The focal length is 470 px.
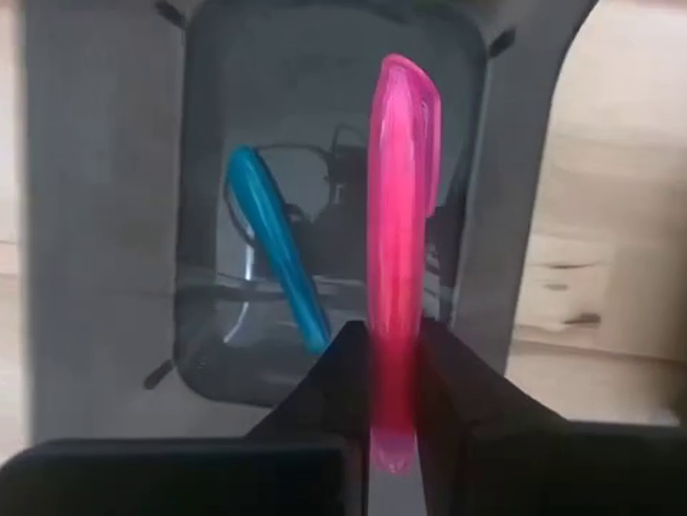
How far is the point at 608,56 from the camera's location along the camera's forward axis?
18.2 centimetres

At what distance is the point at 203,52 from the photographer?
0.187 meters

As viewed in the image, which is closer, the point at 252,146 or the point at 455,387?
the point at 455,387

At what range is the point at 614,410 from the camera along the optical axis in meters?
0.207

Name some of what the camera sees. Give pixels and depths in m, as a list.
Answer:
- pink marker [400, 215]: 0.096 m
- blue marker [275, 258]: 0.187 m

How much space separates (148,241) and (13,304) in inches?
2.87

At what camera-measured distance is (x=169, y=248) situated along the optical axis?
203 mm

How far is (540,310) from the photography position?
0.658 ft

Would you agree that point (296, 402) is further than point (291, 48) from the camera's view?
No

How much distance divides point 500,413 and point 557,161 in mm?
154

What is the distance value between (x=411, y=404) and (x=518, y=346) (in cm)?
13.1

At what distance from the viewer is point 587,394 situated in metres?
0.206

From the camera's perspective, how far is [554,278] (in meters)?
0.198

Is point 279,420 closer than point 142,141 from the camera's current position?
Yes

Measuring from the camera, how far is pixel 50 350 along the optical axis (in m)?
0.214

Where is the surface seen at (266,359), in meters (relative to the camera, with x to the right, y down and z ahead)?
(-0.035, 0.046, 0.209)

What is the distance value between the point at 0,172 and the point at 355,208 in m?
0.156

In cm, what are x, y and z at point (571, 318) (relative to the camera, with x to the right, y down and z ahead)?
(9.9, 2.6, 20.1)
